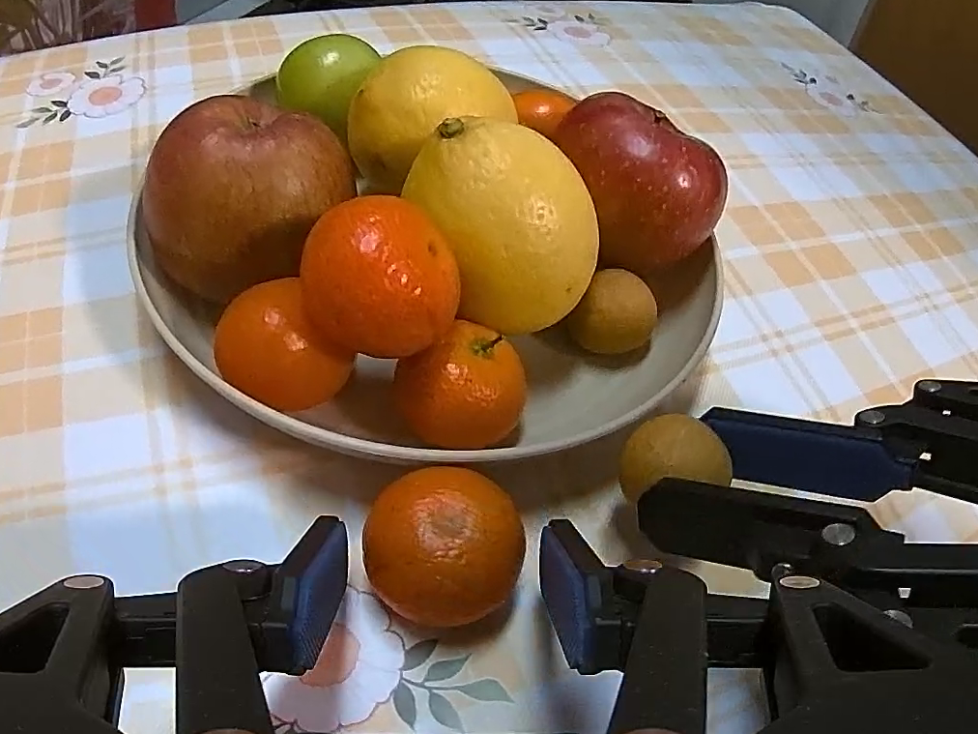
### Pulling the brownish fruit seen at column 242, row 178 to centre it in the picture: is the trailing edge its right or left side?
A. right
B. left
B. left

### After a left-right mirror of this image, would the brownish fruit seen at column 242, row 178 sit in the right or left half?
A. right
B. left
A. right

